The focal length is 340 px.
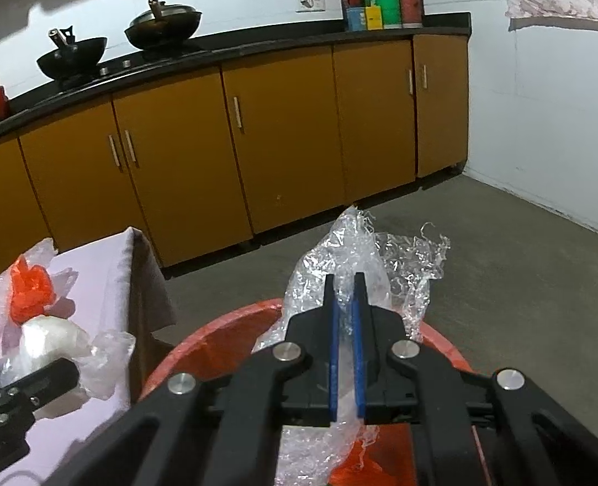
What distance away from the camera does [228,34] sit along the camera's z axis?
139.4 centimetres

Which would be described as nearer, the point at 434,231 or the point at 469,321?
the point at 469,321

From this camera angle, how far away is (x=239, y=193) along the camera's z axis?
1.22 meters

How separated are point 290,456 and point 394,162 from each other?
1.42 metres

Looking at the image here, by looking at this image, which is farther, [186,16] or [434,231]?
[434,231]

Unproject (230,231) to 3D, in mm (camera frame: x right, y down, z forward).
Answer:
(-261, -39, 1275)

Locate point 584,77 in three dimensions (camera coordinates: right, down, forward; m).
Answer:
(1.049, -0.591, 0.805)

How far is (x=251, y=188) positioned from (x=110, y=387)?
103.2 cm

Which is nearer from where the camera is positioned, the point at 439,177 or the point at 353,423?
the point at 353,423

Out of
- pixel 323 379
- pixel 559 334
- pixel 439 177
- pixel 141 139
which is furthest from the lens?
pixel 439 177

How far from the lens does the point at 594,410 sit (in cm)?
49.2

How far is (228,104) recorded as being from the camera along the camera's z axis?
105.3 centimetres

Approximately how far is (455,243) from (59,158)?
1.44m

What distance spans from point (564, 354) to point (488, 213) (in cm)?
78.2

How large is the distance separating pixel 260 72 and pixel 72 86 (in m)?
0.77

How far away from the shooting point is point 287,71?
1.07 m

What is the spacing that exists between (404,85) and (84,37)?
4.947 ft

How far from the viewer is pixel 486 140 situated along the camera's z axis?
141.2cm

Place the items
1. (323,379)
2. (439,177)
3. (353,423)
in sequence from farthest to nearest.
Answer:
(439,177) → (353,423) → (323,379)

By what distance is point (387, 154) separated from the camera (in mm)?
1384

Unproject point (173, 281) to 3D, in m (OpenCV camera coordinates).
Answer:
(-0.486, 0.156, 1.248)

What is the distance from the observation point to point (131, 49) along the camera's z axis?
1256mm

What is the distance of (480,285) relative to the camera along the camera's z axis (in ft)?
3.16
